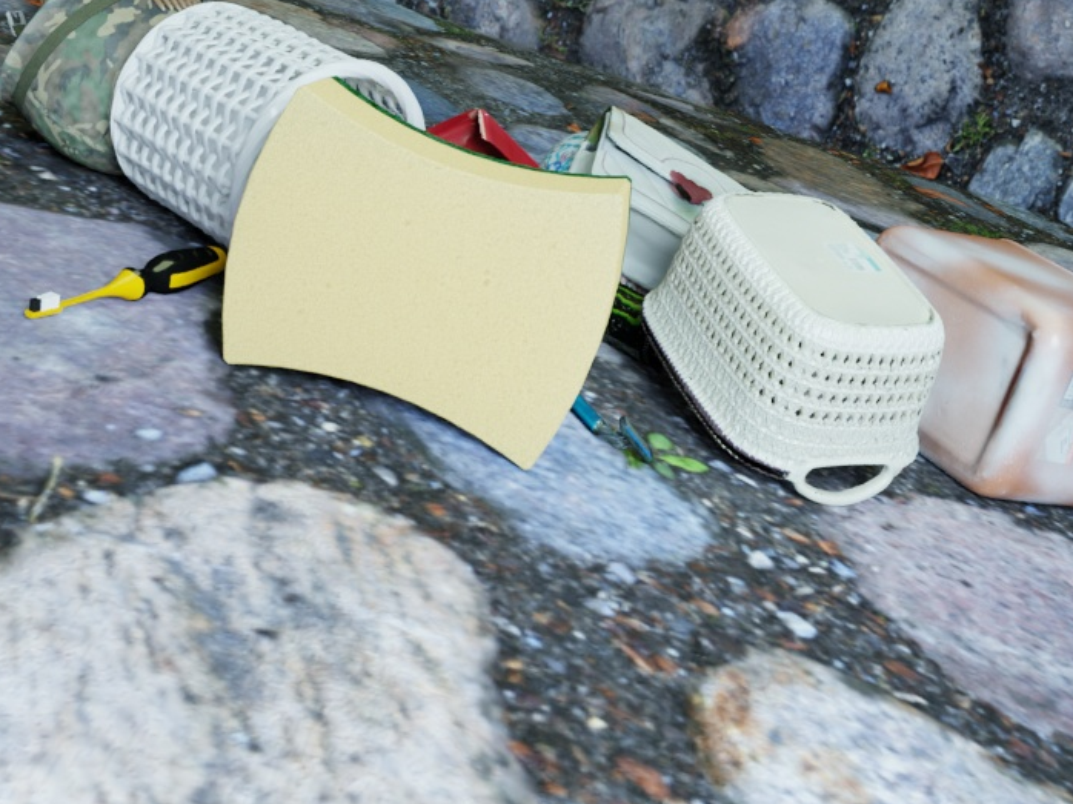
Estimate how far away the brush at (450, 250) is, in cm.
94.4
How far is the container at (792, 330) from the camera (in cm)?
110.3
